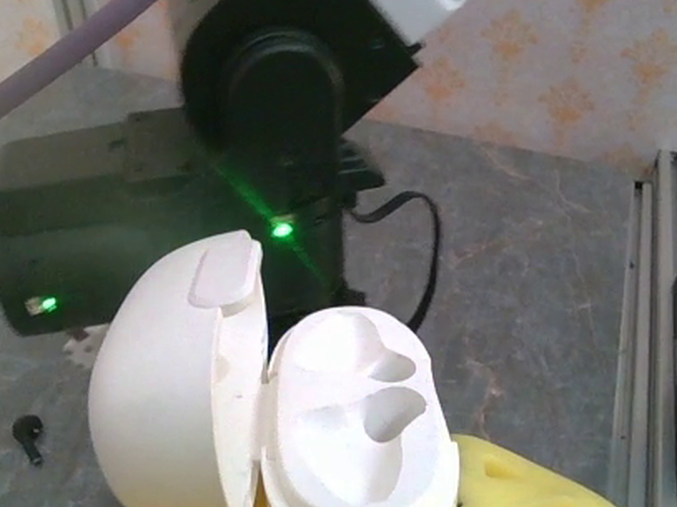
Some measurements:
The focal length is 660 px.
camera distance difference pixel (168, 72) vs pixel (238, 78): 67.8 centimetres
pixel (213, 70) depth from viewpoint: 18.6 centimetres
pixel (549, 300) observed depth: 49.8 centimetres
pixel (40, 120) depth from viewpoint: 72.0 centimetres
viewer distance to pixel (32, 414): 40.1 centimetres
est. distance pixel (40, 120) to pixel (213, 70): 61.6 centimetres
